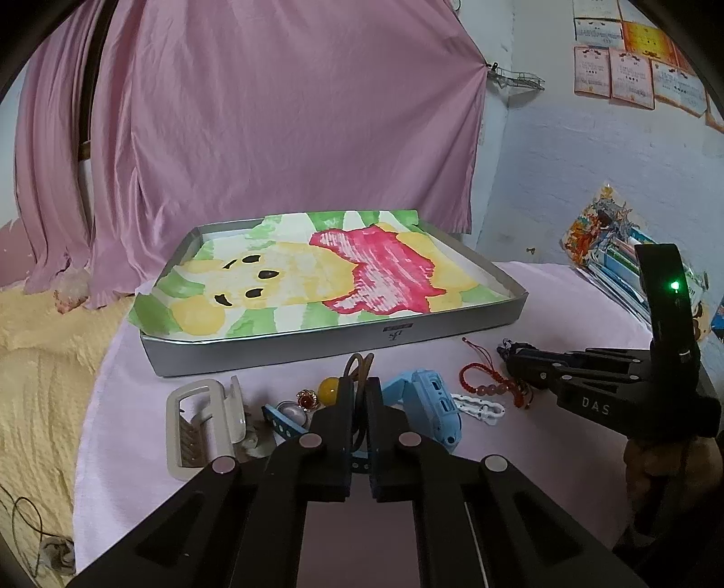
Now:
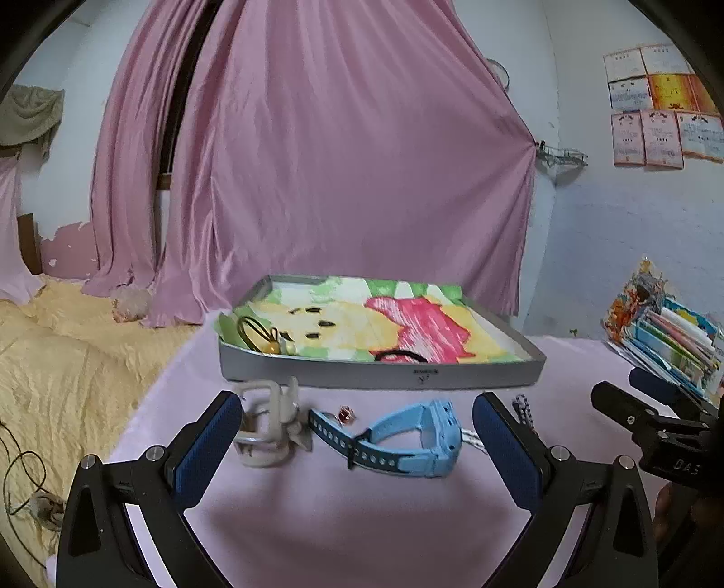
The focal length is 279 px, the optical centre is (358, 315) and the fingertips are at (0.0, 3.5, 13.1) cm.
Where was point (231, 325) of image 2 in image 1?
[154, 306]
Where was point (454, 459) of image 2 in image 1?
[453, 449]
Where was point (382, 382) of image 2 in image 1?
[347, 346]
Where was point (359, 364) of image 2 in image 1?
[315, 332]
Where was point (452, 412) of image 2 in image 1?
[443, 390]
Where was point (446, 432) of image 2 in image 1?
[442, 420]
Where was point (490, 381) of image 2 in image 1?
[468, 325]
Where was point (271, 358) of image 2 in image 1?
[206, 345]
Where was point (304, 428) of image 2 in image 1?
[262, 431]
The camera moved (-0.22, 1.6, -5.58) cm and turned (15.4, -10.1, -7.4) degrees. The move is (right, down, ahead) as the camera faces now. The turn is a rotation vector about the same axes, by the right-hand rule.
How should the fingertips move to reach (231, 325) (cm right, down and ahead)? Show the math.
Same point in image 1: (154, 306)
Lens distortion: too large to triangulate
Depth by eye ~ 24.4 cm
Right of the camera ~ -11.9 cm
Down from the camera ~ 0.9 cm
Offset = (right, down, depth) - fingertips = (-11.9, 0.9, 24.4) - (0.0, 3.5, 13.1) = (-11.9, -2.6, 11.3) cm
Between the fingers? no
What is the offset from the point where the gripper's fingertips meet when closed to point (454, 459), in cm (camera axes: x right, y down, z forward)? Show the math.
Same point in image 1: (453, 449)
Lens distortion: large, but it has little effect on this depth
Without the rotation = (453, 449) rotated by (-15.4, 10.1, 7.4) degrees = (510, 596)
Parallax in y = 596 - 459 = 137 px
Pixels from centre = 596 - 315 = 281 px
Depth = (focal length * move down - pixels from centre * move ahead) / parallax = (279 * 1.6 - 281 * (-5.58)) / 137 = (446.4 - (-1567.98)) / 137 = 2014.38 / 137 = 14.7 cm
Right of the camera ~ 5.9 cm
Down from the camera ~ 8.8 cm
Offset = (right, down, depth) - fingertips = (5.9, 8.8, 14.7) - (0.0, 3.5, 13.1) = (5.9, 5.3, 1.6) cm
Between the fingers? no
